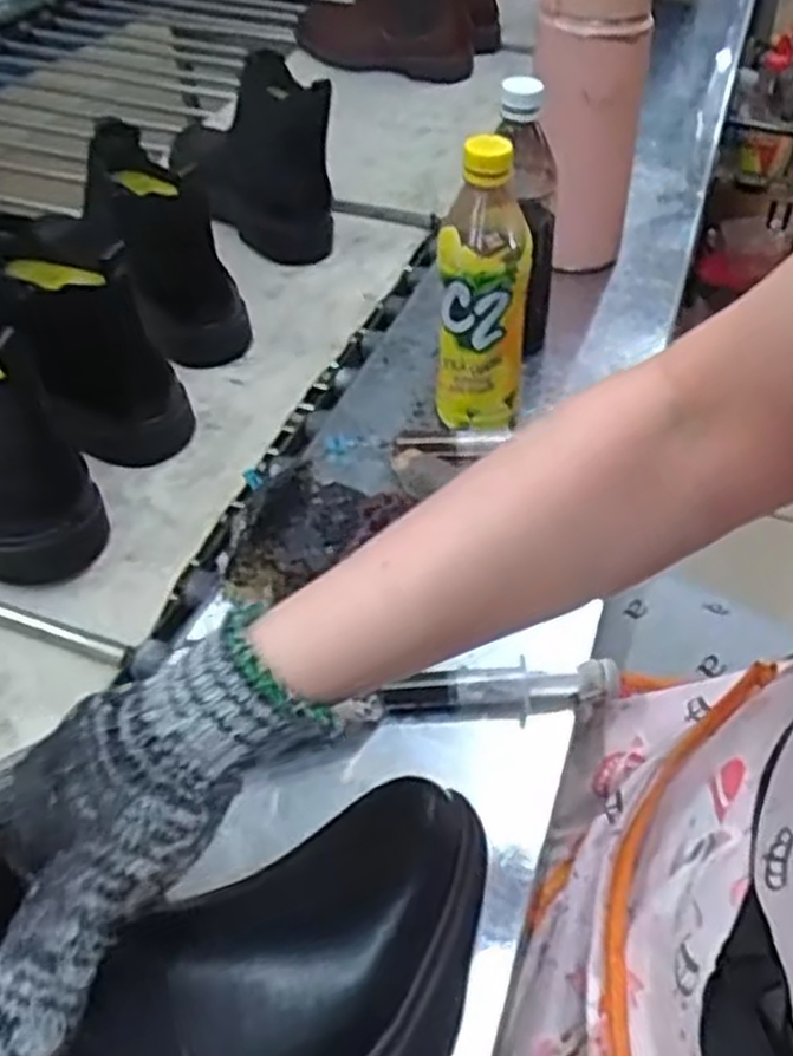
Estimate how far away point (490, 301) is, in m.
0.597
